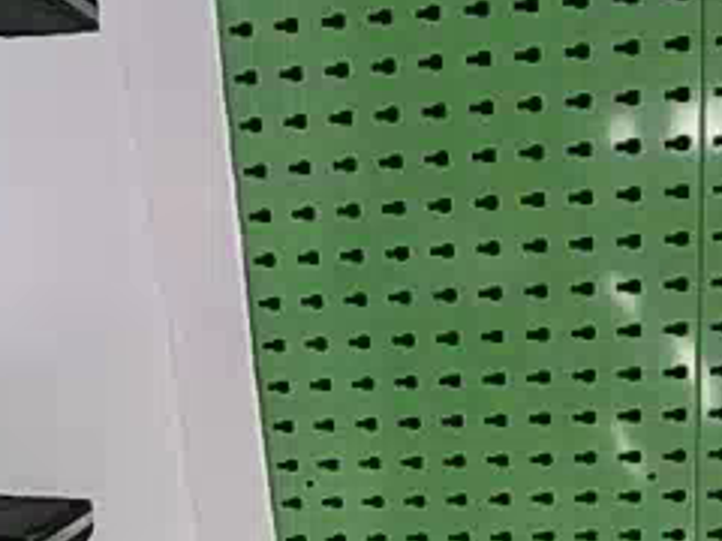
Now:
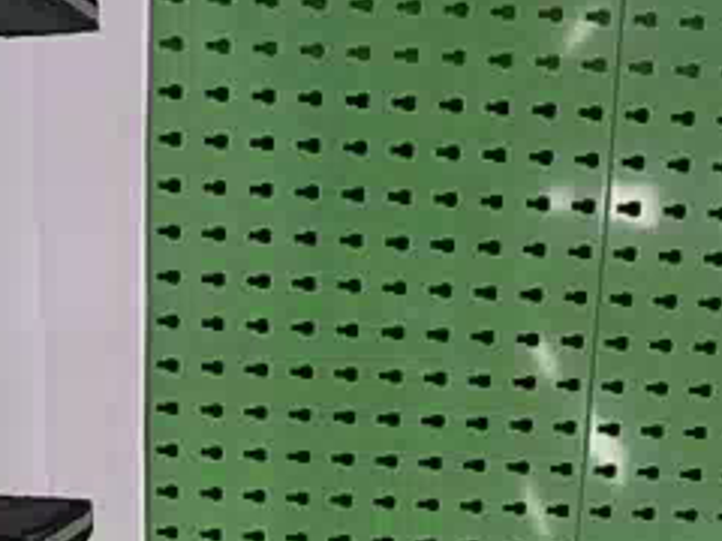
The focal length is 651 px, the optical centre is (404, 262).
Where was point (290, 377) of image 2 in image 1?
[389, 348]
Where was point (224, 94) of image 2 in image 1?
[296, 72]
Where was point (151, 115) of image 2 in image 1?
[229, 101]
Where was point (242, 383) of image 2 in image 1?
[342, 358]
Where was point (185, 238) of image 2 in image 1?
[273, 220]
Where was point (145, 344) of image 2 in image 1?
[245, 328]
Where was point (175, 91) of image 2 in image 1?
[249, 75]
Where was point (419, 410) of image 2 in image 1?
[524, 371]
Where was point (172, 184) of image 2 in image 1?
[256, 168]
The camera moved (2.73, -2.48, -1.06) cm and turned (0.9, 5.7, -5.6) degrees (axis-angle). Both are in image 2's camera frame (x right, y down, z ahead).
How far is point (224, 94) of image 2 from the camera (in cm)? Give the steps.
In image 1: (296, 72)
Lens distortion: small
Corrected for the turn = (296, 72) rotated by (-0.9, -5.7, 5.6) degrees = (248, 66)
Parallax in y = 66 − 94 = -28 px
Pixels from centre = 66 − 262 = -196 px
Depth = (focal length × move down − pixels from centre × move ahead) ÷ parallax = (651 × (-2.48) − (-196) × (-1.06)) ÷ (-28) = (-1614.48 − 207.76) ÷ (-28) = -1822.24 ÷ (-28) = 65.1 cm
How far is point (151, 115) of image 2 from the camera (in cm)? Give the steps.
In image 1: (229, 101)
Lens distortion: small
Corrected for the turn = (229, 101) rotated by (-0.9, -5.7, 5.6) degrees = (175, 87)
Parallax in y = 87 − 115 = -28 px
Pixels from centre = 87 − 262 = -175 px
Depth = (focal length × move down − pixels from centre × move ahead) ÷ parallax = (651 × (-2.48) − (-175) × (-1.06)) ÷ (-28) = (-1614.48 − 185.5) ÷ (-28) = -1799.98 ÷ (-28) = 64.3 cm
